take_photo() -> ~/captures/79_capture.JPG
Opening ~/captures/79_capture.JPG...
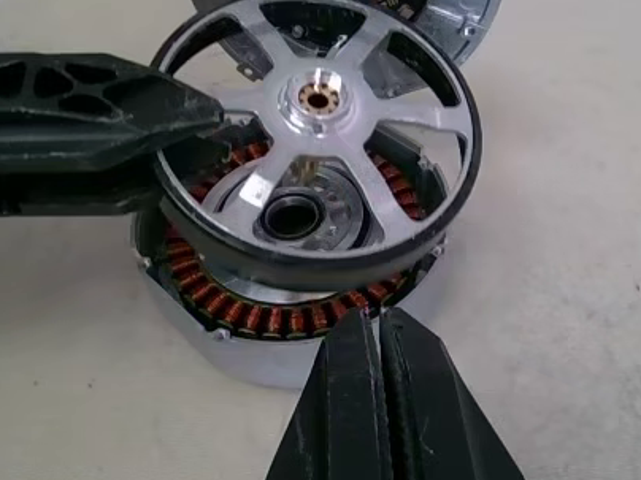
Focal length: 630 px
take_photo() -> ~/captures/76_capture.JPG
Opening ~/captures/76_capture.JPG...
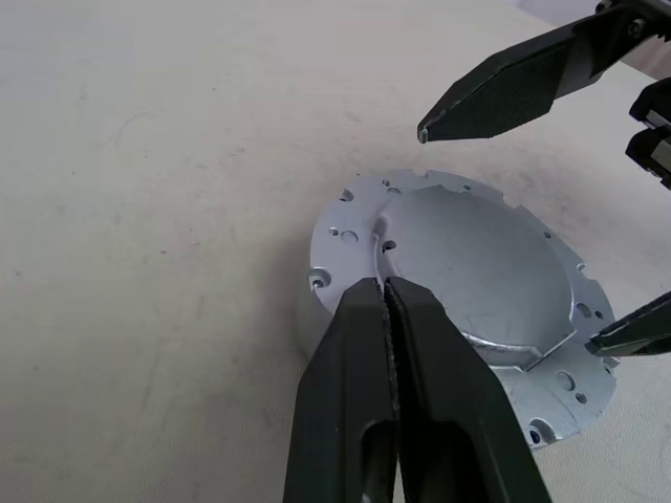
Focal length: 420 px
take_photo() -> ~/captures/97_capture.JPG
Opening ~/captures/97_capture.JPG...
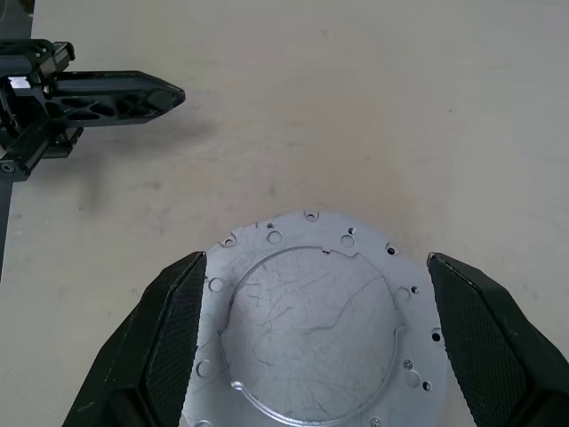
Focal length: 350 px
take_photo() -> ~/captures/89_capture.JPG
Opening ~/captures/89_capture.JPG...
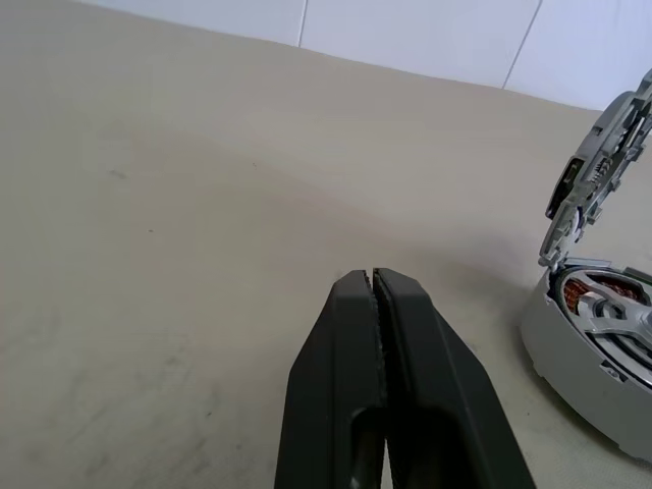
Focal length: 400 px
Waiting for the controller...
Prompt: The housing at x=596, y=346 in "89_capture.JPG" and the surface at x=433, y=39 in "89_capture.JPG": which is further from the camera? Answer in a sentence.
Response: The surface at x=433, y=39 in "89_capture.JPG" is farther.

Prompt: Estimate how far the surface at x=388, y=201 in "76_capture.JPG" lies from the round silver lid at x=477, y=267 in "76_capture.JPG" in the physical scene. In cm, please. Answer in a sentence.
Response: They're about 3.5 centimeters apart.

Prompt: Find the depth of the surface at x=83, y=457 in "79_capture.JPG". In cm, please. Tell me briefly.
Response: Somewhere near 16.0 centimeters.

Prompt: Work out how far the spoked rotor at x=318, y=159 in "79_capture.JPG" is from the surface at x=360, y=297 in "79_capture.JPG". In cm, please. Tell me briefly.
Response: Looks like 3.5 centimeters.

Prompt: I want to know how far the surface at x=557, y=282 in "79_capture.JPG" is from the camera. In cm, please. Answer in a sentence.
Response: I'd estimate 17.8 centimeters.

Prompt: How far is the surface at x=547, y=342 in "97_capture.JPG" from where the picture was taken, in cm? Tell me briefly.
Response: Close to 6.7 centimeters.

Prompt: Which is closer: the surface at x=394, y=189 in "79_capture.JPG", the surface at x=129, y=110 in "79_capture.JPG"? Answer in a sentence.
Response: The surface at x=129, y=110 in "79_capture.JPG" sits closer.

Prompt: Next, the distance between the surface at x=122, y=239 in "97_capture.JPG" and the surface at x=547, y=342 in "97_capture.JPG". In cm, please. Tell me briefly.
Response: roughly 18.3 centimeters

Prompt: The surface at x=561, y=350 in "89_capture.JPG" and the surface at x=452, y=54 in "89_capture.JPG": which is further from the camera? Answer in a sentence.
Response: The surface at x=452, y=54 in "89_capture.JPG" is the farther one.

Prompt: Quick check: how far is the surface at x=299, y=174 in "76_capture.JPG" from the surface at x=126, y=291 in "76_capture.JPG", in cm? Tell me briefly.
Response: Straight line: 8.5 centimeters.

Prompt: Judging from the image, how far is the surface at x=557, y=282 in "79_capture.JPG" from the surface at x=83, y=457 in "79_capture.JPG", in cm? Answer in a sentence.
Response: It's about 13.7 centimeters.

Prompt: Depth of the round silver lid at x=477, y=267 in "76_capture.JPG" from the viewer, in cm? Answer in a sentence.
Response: The depth is 11.9 centimeters.

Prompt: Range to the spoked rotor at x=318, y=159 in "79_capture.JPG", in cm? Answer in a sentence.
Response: That's 14.7 centimeters.

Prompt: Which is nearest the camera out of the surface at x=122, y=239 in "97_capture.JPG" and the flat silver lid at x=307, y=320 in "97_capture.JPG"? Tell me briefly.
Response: The flat silver lid at x=307, y=320 in "97_capture.JPG", it seems.

